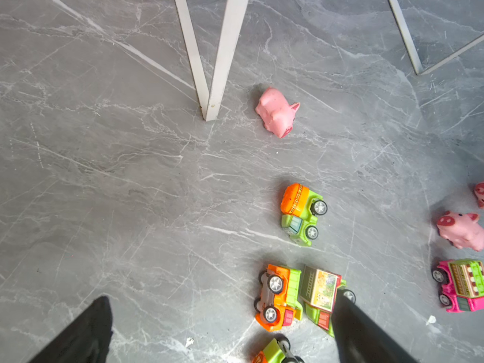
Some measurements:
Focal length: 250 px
(1) If something is placed just left of the pink pig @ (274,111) in the picture, is it on the side of the pink pig that faces the pink truck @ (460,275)? Return JSON.
Solution: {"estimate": "no"}
(2) For someone behind the camera facing the same way, is the pink truck on their right-hand side? Return JSON.
Solution: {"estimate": "yes"}
(3) If a left-to-right scan line sweeps across the photo, does it pass the gripper after or before the pink pig? Return JSON.
Solution: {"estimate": "before"}
